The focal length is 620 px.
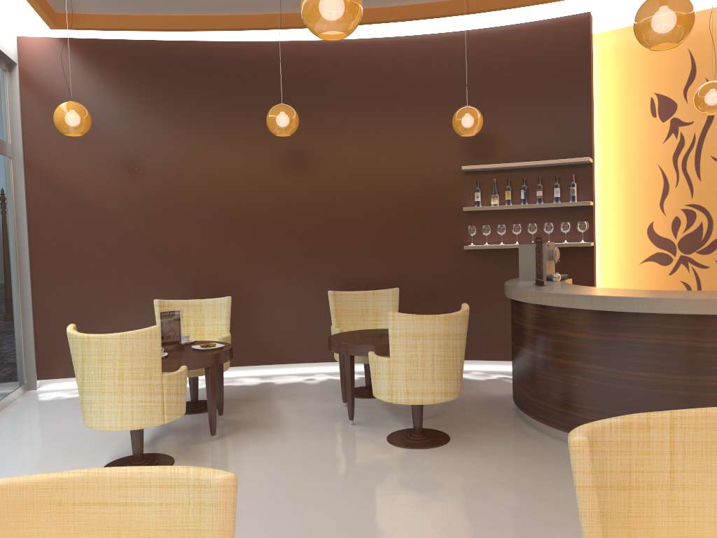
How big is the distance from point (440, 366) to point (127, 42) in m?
5.09

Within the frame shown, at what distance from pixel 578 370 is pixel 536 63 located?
3769mm

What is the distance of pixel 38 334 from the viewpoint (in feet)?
22.2

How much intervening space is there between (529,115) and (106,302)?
200 inches

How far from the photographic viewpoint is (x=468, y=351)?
7.09 meters

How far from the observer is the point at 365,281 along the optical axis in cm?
720

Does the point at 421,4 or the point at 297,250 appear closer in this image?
the point at 421,4

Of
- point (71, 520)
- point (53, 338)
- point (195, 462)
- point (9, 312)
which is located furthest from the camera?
point (53, 338)

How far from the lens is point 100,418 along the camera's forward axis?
13.1ft

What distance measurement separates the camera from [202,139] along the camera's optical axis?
700 cm

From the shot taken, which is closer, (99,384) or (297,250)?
(99,384)

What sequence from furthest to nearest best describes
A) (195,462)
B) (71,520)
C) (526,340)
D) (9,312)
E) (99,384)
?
(9,312) → (526,340) → (195,462) → (99,384) → (71,520)

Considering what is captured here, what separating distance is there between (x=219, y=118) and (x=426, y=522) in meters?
5.17

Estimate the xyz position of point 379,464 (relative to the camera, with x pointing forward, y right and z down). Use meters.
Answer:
(4.20, 0.14, 1.32)

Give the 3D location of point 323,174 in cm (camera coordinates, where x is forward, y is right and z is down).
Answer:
(714, -41, -108)

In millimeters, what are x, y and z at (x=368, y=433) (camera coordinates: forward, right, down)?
(4883, 80, 1291)

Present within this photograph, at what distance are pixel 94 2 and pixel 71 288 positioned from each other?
2.99m

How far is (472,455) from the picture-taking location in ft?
14.1

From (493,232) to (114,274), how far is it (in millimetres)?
4247

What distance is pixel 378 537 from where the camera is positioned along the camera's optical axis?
3.18 m

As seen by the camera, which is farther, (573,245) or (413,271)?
(413,271)

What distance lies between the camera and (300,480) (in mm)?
3963

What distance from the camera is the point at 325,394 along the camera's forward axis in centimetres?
614
